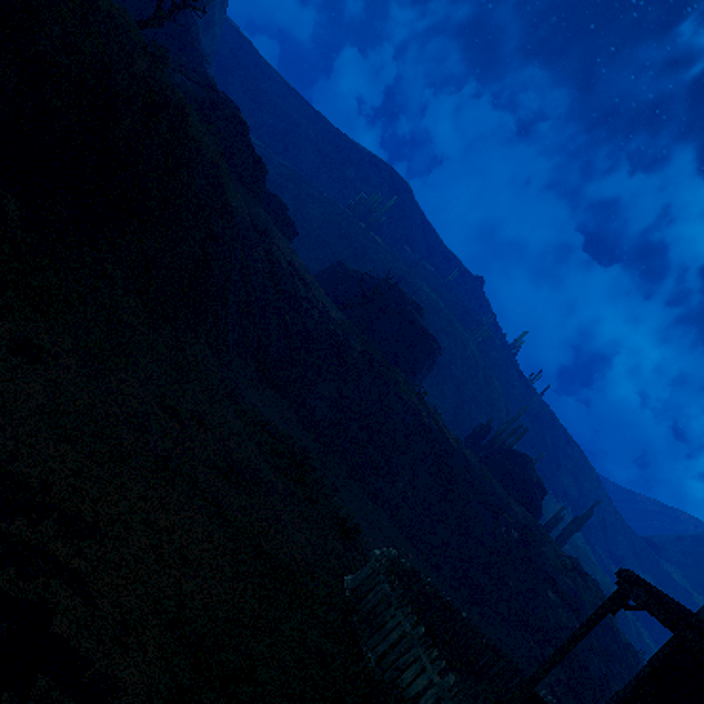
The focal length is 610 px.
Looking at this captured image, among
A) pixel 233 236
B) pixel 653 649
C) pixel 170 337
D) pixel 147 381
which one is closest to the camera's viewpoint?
pixel 147 381

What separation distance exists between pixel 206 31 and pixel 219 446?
197 feet

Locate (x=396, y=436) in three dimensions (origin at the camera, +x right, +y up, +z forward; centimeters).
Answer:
(205, -391, 2811)

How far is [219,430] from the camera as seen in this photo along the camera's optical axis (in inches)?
496

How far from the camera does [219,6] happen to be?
62600 mm

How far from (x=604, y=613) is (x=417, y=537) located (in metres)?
15.7

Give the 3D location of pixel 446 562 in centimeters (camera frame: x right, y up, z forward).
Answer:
(412, -922, 2673)

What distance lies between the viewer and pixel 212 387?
1506 cm

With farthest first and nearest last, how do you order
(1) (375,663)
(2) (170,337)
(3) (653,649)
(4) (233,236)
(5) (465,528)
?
(3) (653,649) → (5) (465,528) → (4) (233,236) → (2) (170,337) → (1) (375,663)

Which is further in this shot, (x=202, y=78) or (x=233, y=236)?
(x=202, y=78)

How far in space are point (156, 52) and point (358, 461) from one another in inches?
669

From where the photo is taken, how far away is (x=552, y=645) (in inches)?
1027

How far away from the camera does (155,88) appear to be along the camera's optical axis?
1552 centimetres

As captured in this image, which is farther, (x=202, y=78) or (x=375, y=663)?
(x=202, y=78)

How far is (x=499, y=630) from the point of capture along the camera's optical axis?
24945 millimetres

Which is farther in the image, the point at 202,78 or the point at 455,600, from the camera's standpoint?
the point at 202,78

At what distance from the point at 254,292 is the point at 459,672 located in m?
17.1

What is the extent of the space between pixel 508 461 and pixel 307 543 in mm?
30093

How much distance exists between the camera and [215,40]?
6573 cm

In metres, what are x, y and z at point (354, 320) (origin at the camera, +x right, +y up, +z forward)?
(0.18, 2.10, 40.96)

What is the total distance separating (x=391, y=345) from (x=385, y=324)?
144cm

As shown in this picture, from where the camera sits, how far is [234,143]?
31089mm

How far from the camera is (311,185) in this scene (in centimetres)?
7349
